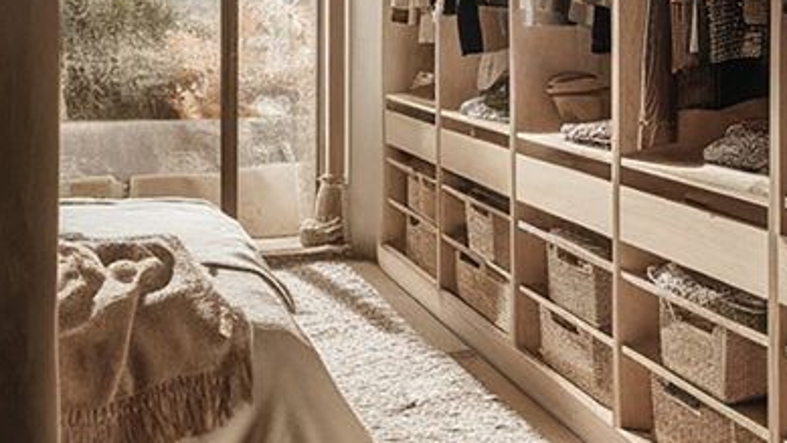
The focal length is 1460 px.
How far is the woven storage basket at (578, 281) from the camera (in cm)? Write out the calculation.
Edges: (547, 241), (610, 332)
Physical size ≈ 30.4 cm
Size in the image = √((610 − 547)² + (332 − 241)²) = 111 px
Depth = focal length × physical size ÷ size in the image = 1460 × 30.4 ÷ 111 = 399.9 cm
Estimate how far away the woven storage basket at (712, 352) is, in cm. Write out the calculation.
Edges: (658, 328), (767, 387)
Physical size ≈ 26.6 cm
Size in the image = √((767 − 658)² + (387 − 328)²) = 124 px
Depth = focal length × physical size ÷ size in the image = 1460 × 26.6 ÷ 124 = 313.2 cm
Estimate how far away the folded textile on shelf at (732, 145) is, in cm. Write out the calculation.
Edges: (702, 152), (769, 152)
Physical size ≈ 15.1 cm
Size in the image = 769 − 702 = 67 px
Depth = focal length × physical size ÷ size in the image = 1460 × 15.1 ÷ 67 = 329.0 cm
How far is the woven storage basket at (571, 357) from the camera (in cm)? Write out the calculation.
Edges: (540, 308), (610, 407)
Physical size ≈ 33.6 cm
Size in the image = √((610 − 540)² + (407 − 308)²) = 121 px
Depth = focal length × physical size ÷ size in the image = 1460 × 33.6 ÷ 121 = 405.4 cm
